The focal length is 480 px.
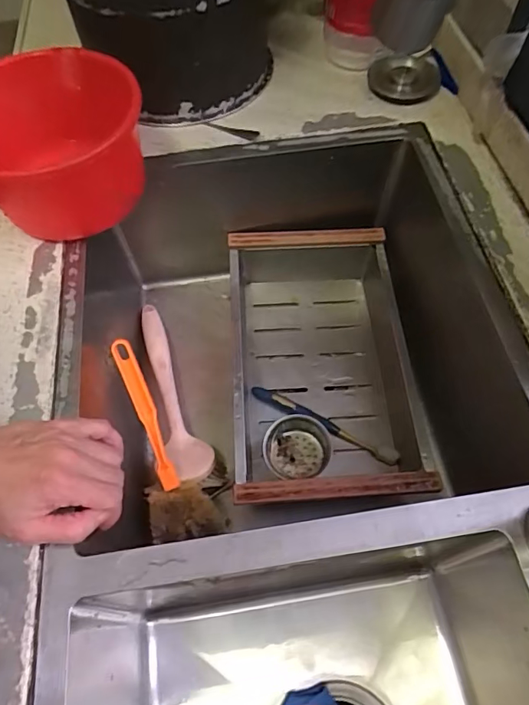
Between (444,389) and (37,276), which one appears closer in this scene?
(37,276)

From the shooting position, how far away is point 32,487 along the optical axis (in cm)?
31.7

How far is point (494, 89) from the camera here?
0.480 meters

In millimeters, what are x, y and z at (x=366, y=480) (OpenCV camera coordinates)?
(100, 126, 467)

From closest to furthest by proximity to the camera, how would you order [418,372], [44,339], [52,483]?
[52,483] < [44,339] < [418,372]

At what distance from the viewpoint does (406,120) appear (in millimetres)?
548

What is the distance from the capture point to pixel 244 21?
519mm

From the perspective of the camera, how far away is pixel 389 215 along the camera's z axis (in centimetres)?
60.6

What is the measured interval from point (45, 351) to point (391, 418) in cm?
38.8

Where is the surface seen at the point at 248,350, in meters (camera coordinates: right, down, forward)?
(-0.021, -0.002, 0.617)

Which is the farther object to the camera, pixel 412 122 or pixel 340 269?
pixel 340 269

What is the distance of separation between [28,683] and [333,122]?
1.886 ft

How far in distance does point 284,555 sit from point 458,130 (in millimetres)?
479

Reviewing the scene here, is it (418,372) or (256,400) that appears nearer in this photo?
(256,400)

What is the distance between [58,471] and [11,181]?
23.8 centimetres

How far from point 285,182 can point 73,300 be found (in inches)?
11.06

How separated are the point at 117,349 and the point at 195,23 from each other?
32.9 cm

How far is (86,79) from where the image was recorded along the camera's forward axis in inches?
18.03

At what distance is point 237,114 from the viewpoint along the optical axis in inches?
21.70

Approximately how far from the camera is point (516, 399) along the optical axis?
668 mm

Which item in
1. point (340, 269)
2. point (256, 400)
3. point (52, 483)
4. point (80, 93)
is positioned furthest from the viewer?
point (340, 269)

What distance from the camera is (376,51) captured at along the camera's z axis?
22.10 inches

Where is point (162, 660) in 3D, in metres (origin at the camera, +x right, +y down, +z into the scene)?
(-0.121, 0.363, 0.562)
